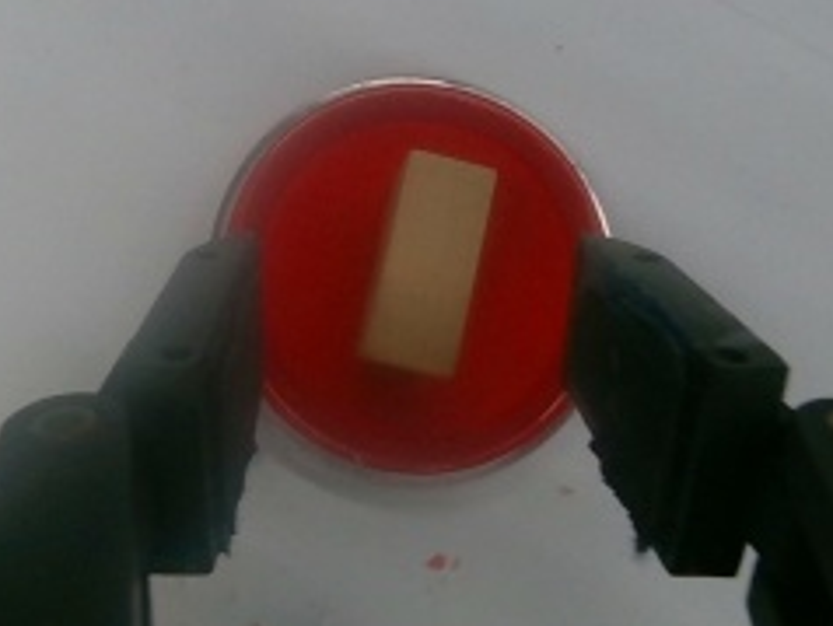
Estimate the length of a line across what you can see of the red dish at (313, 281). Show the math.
True size ~ 7.6 cm
Edges: (365, 466), (441, 82)
Size in pixels = sqrt((441 - 365)**2 + (466 - 82)**2) = 391 px
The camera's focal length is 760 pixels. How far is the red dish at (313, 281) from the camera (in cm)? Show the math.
Depth = focal length * true size / size in pixels = 760 * 7.6 / 391 = 14.8 cm
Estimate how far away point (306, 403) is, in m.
0.142
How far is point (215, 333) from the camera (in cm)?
8.3
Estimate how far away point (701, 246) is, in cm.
16.9
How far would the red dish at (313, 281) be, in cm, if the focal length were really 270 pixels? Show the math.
Depth = focal length * true size / size in pixels = 270 * 7.6 / 391 = 5.2 cm
